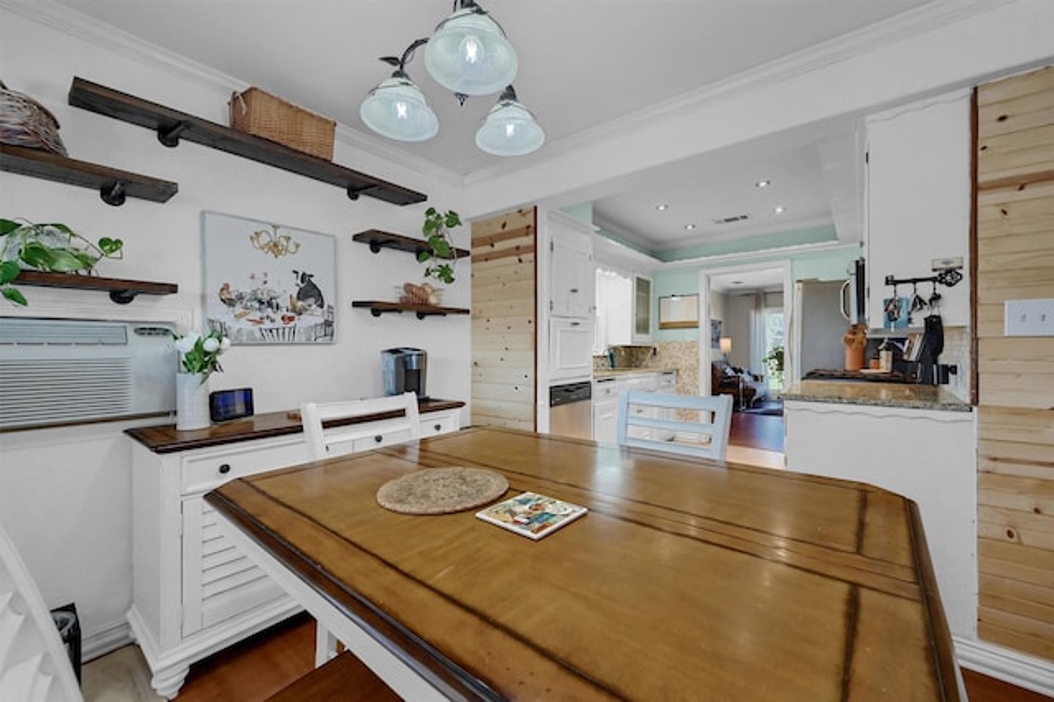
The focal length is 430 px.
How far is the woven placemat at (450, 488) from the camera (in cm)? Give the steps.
Opposite edges: (376, 496), (509, 486)
True span ≈ 34.0 cm
Span in the image = √((509 − 376)² + (496 − 486)²) = 133 px
Depth = focal length × true span ÷ span in the image = 430 × 34.0 ÷ 133 = 109.9 cm
